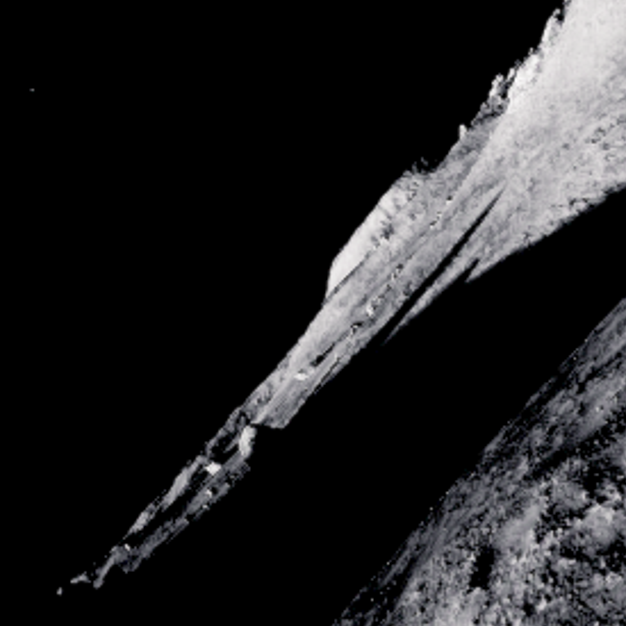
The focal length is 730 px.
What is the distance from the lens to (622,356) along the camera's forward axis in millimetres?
6881

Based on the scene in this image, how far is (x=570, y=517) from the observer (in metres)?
4.28

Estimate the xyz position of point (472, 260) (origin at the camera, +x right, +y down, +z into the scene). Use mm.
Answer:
(14292, -4453, 62564)

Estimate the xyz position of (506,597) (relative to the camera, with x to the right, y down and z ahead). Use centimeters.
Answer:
(121, 178, 424)

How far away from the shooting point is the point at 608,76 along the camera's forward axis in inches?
2258

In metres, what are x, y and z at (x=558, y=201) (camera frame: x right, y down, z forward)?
(15.95, -7.10, 45.23)

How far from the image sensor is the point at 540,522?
472 centimetres

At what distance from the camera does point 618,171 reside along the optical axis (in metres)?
38.0

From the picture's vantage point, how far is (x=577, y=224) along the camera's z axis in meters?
38.4

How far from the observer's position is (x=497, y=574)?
473cm

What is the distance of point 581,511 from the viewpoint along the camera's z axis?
4201mm

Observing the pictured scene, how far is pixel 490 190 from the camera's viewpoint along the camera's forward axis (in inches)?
3095
